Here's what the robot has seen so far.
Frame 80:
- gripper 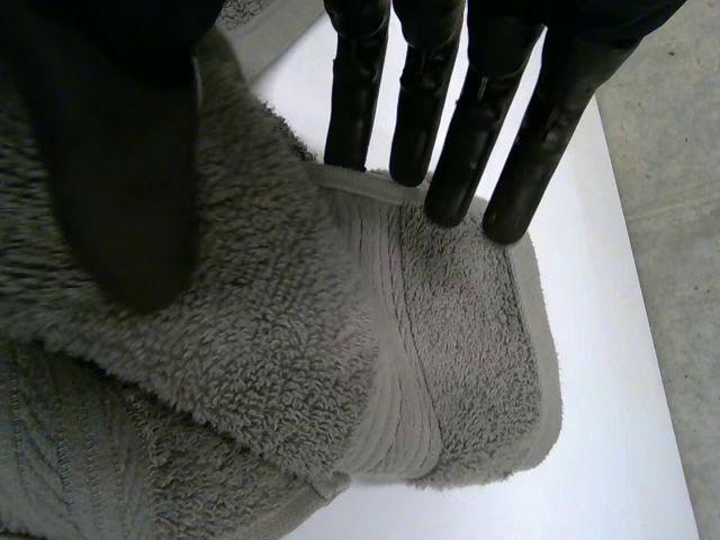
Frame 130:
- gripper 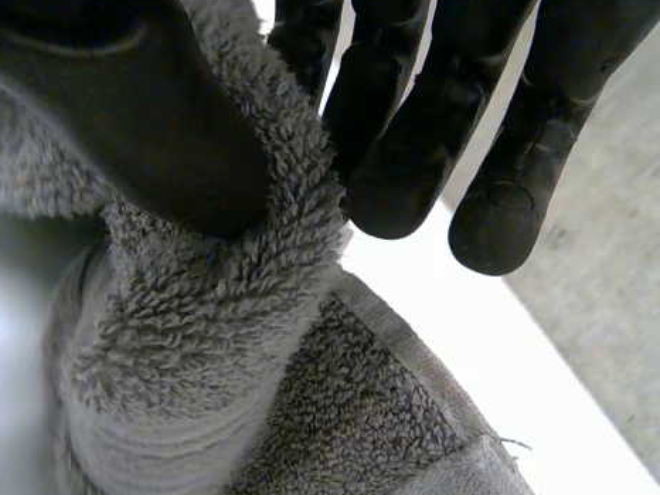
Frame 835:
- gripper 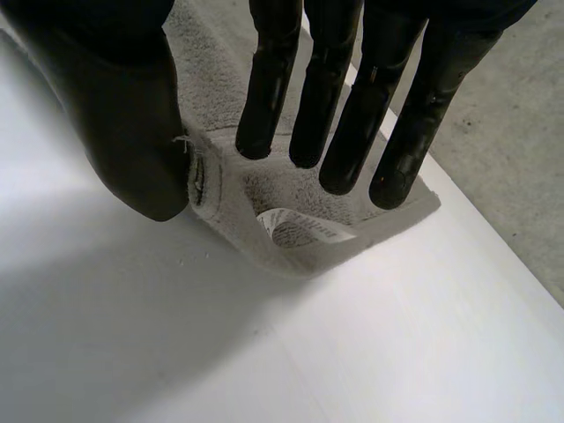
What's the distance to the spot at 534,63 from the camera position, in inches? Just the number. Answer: 20.2
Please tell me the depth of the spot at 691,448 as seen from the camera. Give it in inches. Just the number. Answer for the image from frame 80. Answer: 19.5
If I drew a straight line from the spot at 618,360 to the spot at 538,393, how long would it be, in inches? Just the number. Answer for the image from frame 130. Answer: 5.2
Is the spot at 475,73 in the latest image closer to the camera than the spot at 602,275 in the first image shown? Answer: no
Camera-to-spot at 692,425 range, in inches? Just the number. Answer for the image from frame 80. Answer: 19.6
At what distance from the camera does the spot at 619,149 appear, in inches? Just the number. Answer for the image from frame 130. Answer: 21.8
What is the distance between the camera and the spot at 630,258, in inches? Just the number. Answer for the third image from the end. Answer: 22.3
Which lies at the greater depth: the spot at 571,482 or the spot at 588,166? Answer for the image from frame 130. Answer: spot at 588,166
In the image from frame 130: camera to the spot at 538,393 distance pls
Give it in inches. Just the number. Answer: 19.1
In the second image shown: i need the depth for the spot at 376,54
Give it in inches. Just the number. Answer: 5.5
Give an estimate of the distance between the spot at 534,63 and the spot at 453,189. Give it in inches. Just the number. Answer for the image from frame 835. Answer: 8.5
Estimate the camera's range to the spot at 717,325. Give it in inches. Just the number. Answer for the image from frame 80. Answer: 19.7
